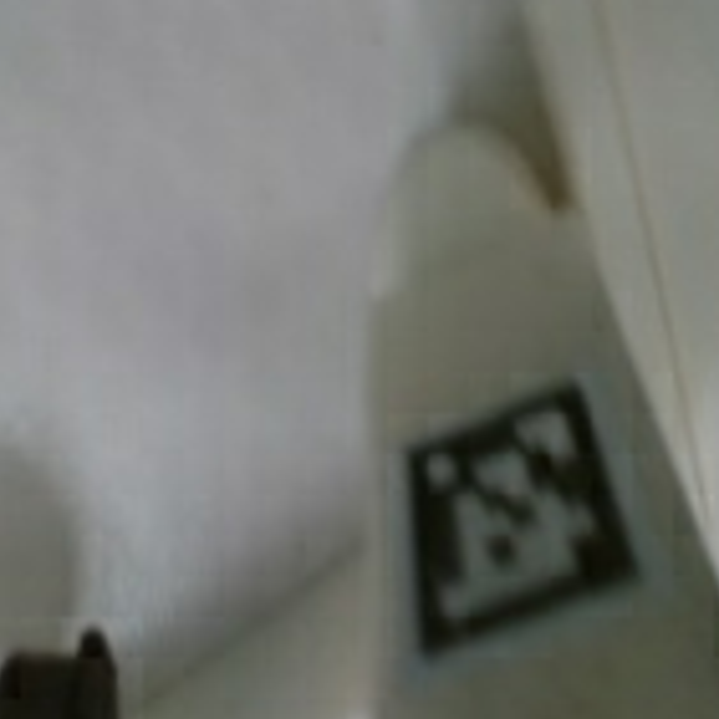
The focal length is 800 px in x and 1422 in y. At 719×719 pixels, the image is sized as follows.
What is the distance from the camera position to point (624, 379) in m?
0.086

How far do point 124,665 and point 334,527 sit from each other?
4.5 cm

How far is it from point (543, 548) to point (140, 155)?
8.5cm

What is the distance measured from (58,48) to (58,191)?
1.4 centimetres

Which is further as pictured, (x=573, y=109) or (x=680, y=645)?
(x=573, y=109)

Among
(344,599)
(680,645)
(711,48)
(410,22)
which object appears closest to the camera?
(680,645)

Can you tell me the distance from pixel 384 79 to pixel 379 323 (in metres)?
0.027

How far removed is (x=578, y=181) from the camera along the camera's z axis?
0.109 meters

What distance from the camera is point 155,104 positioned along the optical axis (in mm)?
133

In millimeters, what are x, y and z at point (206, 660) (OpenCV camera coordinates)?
(-30, 33, 161)

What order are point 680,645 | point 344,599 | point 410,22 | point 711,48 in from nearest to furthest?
point 680,645
point 711,48
point 410,22
point 344,599

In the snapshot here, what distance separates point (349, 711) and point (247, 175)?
5.3cm

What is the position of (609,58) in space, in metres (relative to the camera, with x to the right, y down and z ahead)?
(0.033, -0.022, 0.103)

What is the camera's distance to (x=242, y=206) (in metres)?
0.138

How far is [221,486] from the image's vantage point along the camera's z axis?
0.499ft

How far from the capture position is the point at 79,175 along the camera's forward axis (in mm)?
136

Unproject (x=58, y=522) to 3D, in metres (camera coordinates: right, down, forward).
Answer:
(-0.056, 0.017, 0.154)

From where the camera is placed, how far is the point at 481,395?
0.093 metres

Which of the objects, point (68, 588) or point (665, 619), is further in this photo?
point (68, 588)

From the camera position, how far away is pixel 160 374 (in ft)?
0.479

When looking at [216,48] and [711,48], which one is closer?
[711,48]

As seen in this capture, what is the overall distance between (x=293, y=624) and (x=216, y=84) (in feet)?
0.192

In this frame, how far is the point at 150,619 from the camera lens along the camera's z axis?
0.160 meters
